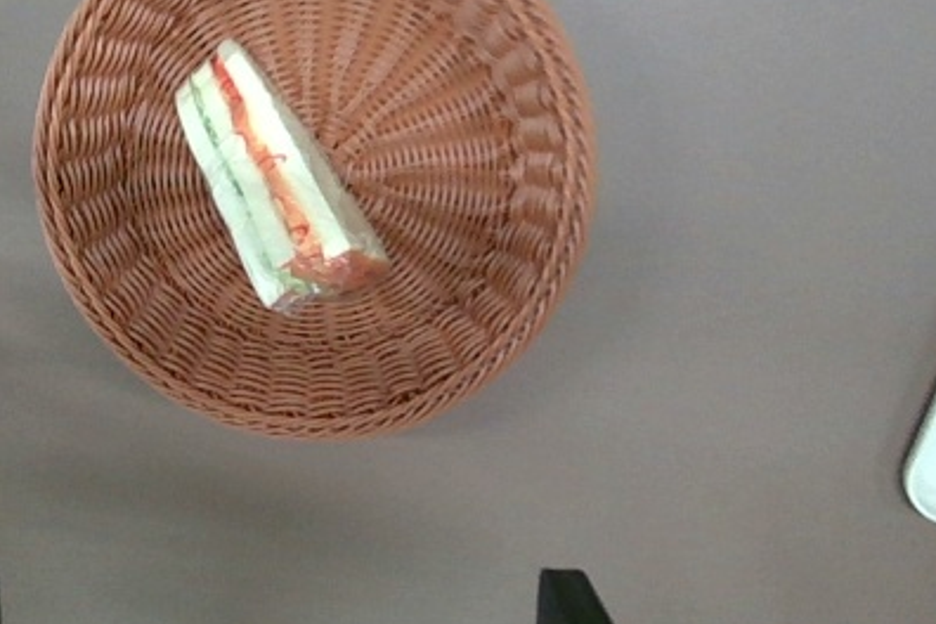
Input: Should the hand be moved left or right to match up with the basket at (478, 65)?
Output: right
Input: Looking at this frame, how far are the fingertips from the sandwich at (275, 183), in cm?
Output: about 29.1 cm
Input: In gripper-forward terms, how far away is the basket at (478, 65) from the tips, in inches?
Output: about 14.3 in
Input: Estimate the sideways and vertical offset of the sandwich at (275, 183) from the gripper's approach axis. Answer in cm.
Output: left by 1.9 cm; up by 5.6 cm
